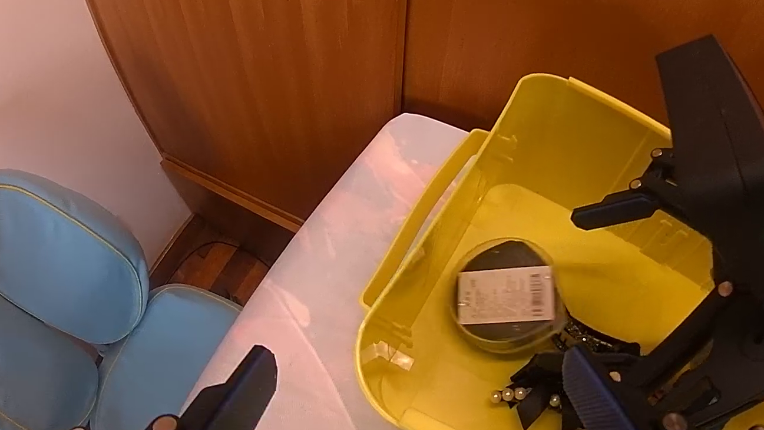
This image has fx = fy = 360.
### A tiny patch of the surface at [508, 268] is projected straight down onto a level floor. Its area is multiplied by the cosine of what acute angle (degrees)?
22°

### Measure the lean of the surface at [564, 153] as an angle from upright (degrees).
0°

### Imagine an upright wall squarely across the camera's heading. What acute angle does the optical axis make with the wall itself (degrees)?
34°

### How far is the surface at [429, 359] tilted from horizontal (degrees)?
0°

